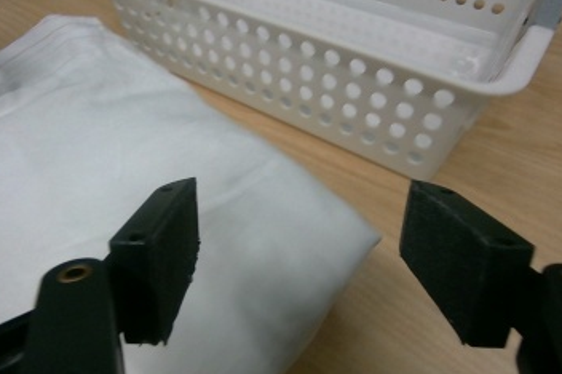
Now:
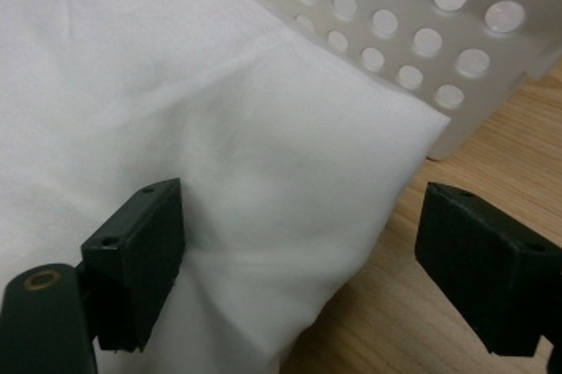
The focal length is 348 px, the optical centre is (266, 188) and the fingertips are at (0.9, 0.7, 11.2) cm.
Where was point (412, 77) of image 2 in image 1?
[399, 130]
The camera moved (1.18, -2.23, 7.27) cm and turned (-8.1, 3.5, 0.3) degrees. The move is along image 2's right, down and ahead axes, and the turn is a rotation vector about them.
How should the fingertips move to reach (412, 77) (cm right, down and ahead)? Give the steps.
Match in image 1: (399, 130)
Lens distortion: small
Without the rotation = (399, 130) rotated by (8.1, -3.5, -0.3) degrees = (379, 79)
Disparity in x = 379 - 412 = -33 px
Pixels from centre = 379 - 266 = 113 px
Depth = (focal length · move right - pixels from centre · move ahead) / disparity = (348 · 1.18 - 113 · 7.27) / (-33) = (410.64 - 821.51) / (-33) = -410.87 / (-33) = 12.5 cm
Right of the camera = (x - centre x) · depth / focal length = (412 - 266) · 12.5 / 348 = 5.2 cm
Down from the camera = (y - centre y) · depth / focal length = (77 - 188) · 12.5 / 348 = -4.0 cm
From the fingertips = (right, down, depth) - fingertips = (5.2, -4.0, 12.5) - (0.9, 0.7, 11.2) = (4.3, -4.7, 1.3) cm
Between the fingers? no
